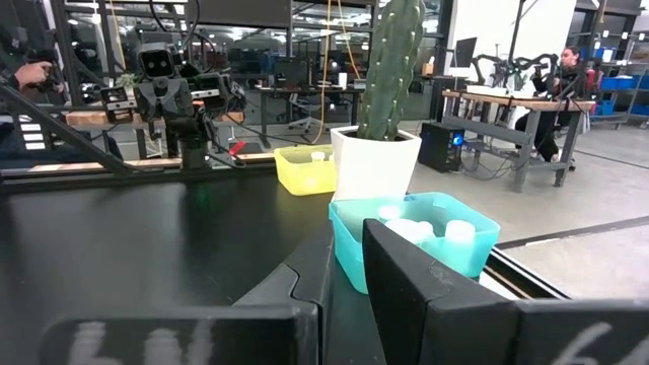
the teal bin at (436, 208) left/right of gripper: right
end effector approach distance the teal bin (millimeters): 332
